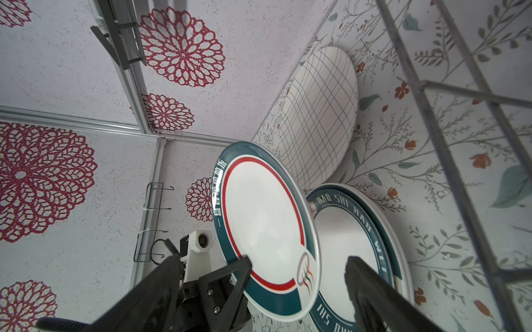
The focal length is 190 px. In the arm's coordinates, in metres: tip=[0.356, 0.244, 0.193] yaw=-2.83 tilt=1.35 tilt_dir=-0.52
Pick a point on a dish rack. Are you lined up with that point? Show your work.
Dish rack: at (485, 251)
Where the gripper would land if it went straight down: (485, 257)
Offset right in the image: about 0.000 m
Offset up in the image: about 0.004 m
Image right, in the arm's axes = (cos(yaw), sin(yaw)) = (cos(-2.83), sin(-2.83)) = (-0.952, -0.307)
Image up, in the arm's axes = (-sin(yaw), cos(yaw)) = (0.307, -0.952)
Move = offset right * image right + offset up * image up = 0.000 * (-0.952, -0.307) + 0.004 * (0.307, -0.952) = (0.001, -0.004) m
Goal = tip + move = (0.356, 0.244) + (0.001, -0.004) = (0.357, 0.240) m
Length of the move = sqrt(0.001^2 + (-0.004)^2) = 0.004 m
Lined up (within 0.02 m)? 0.004 < 0.02, so yes
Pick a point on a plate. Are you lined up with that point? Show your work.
Plate: at (261, 213)
Where the gripper would land if it went straight down: (485, 257)
Offset right in the image: about -0.108 m
Offset up in the image: about 0.036 m
Image right, in the arm's axes = (cos(yaw), sin(yaw)) = (cos(-2.83), sin(-2.83)) = (-0.952, -0.307)
Image up, in the arm's axes = (-sin(yaw), cos(yaw)) = (0.307, -0.952)
Move = offset right * image right + offset up * image up = -0.108 * (-0.952, -0.307) + 0.036 * (0.307, -0.952) = (0.114, -0.001) m
Goal = tip + move = (0.356, 0.244) + (0.114, -0.001) = (0.470, 0.243) m
Length of the move = sqrt(0.114^2 + (-0.001)^2) = 0.114 m
Lined up (within 0.02 m)? 0.114 >= 0.02, so no
